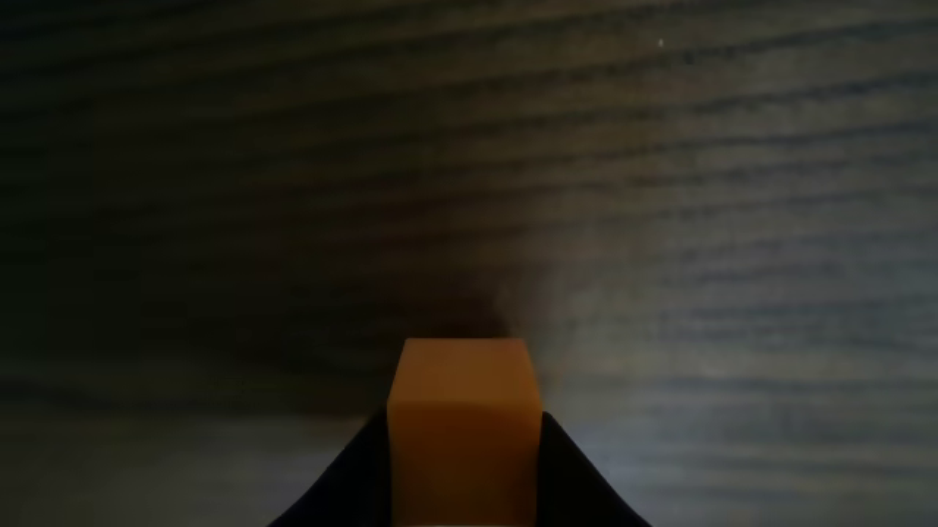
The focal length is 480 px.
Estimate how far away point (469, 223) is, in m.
0.112
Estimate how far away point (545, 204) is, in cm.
11.4
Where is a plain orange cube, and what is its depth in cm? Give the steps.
Position in the image: (463, 401)
Endpoints: (389, 431), (540, 431)
Size in the image = 540 - 389 = 151 px
Actual size ~ 2.5 cm
Depth = focal length * actual size / size in the image = 480 * 2.5 / 151 = 7.9 cm
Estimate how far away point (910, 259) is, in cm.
12.0
